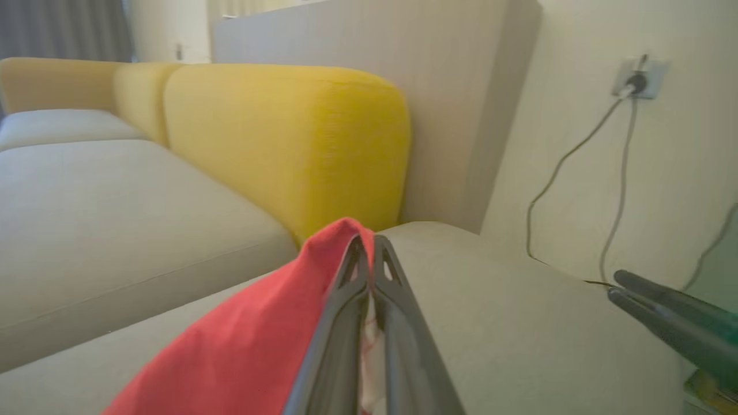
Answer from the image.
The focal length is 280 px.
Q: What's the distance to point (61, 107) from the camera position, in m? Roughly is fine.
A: 1.86 m
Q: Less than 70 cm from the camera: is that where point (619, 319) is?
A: yep
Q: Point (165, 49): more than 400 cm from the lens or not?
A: nope
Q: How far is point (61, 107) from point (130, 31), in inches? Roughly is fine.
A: 46 in
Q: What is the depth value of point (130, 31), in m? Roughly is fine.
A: 2.51 m
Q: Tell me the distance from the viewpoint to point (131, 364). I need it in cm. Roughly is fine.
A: 26 cm
